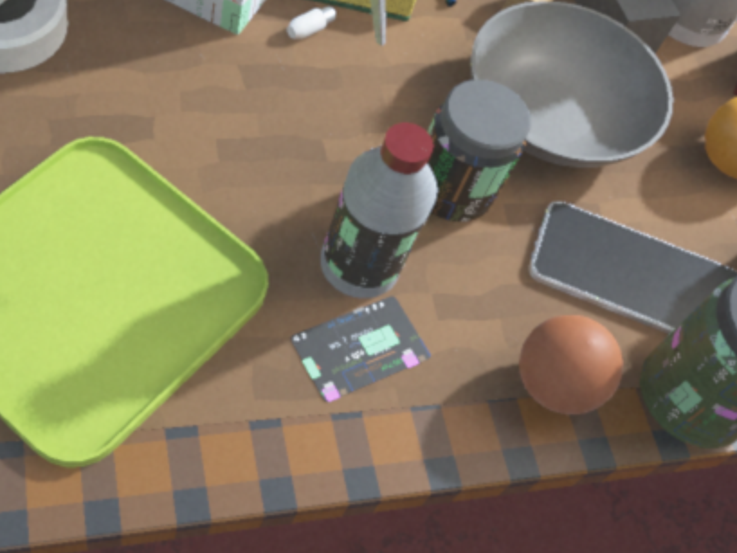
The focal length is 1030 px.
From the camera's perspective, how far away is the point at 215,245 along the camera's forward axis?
73.1 cm

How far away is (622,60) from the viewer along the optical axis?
0.878 metres

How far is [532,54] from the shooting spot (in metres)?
0.882

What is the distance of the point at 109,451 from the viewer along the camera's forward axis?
0.636 meters

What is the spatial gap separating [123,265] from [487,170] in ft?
0.864

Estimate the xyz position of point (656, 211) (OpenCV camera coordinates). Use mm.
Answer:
(226, -51, 837)

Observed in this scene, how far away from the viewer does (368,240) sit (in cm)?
67.6

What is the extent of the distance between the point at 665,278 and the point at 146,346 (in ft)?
1.278

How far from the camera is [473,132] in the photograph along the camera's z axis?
713 millimetres

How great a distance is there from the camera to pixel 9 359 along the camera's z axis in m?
0.654

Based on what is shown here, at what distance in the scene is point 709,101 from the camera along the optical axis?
2.990 ft

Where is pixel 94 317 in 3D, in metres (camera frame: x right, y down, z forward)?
(-0.185, 0.028, 0.682)
